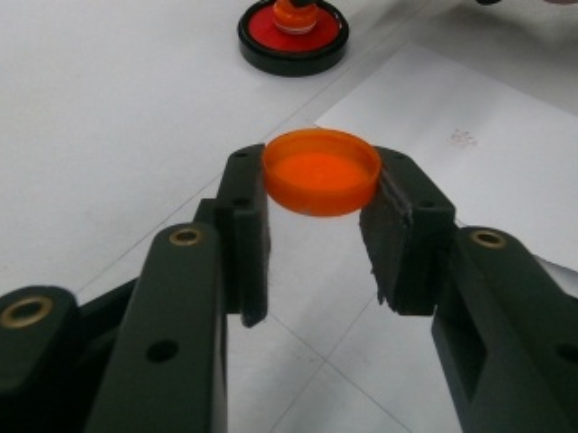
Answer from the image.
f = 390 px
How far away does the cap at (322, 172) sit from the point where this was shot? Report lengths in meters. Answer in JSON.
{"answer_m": 0.110}
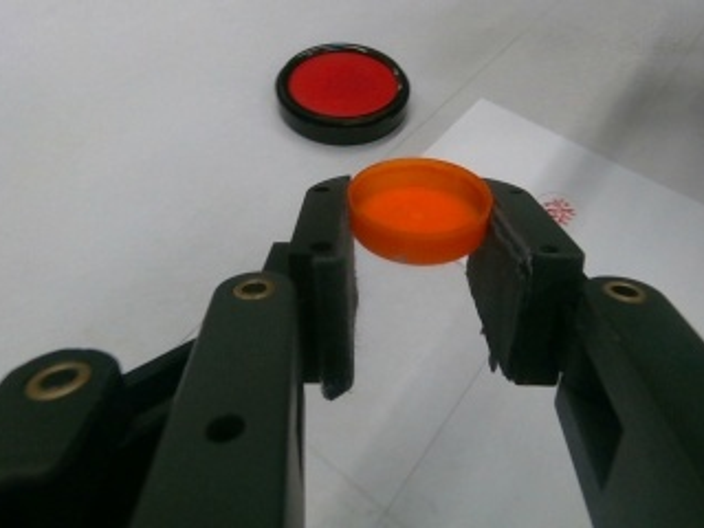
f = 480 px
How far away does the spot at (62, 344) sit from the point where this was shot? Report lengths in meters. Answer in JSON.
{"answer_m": 0.174}
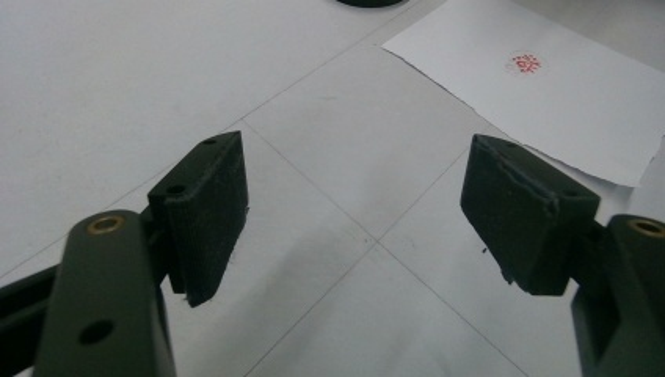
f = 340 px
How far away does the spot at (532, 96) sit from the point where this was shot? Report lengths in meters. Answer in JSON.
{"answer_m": 0.184}
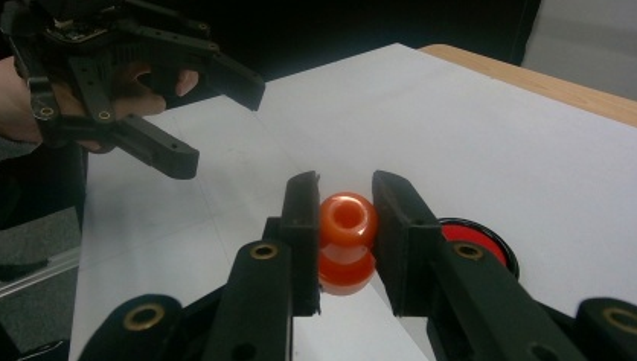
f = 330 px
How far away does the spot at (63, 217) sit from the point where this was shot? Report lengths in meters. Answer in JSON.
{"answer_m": 1.353}
